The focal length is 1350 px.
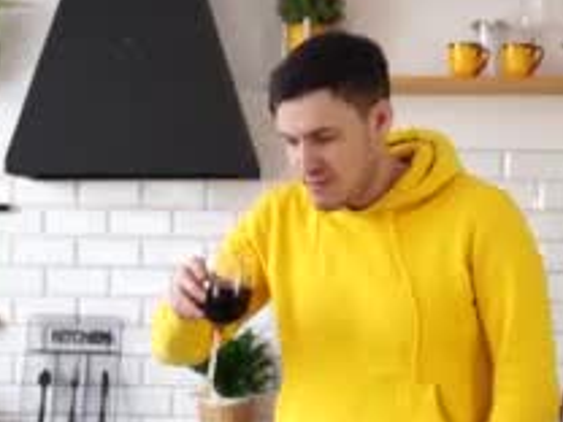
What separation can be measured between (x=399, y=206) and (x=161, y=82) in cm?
157

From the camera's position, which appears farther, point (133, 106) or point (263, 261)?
point (133, 106)

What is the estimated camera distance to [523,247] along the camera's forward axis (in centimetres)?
211

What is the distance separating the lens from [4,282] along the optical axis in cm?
385

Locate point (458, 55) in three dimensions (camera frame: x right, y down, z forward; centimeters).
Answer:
(47, -41, 357)

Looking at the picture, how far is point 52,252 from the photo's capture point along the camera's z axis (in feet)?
12.6

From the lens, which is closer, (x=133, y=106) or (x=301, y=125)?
(x=301, y=125)

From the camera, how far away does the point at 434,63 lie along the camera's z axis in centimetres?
375

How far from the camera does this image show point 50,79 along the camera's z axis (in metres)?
3.64

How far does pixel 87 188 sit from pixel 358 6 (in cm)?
91

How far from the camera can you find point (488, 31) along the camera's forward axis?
144 inches

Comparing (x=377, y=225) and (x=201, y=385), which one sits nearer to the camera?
(x=377, y=225)

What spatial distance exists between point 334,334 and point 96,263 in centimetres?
180

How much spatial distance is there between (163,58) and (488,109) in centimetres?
90

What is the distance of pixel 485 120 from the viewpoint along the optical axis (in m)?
3.74

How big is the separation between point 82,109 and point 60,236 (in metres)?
0.42

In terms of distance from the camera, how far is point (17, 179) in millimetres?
3855

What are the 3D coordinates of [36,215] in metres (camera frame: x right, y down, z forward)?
(-0.69, 0.01, 3.85)

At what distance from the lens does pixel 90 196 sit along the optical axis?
383cm

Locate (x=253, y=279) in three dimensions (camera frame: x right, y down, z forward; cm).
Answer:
(-4, 11, 213)

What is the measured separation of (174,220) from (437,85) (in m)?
0.84
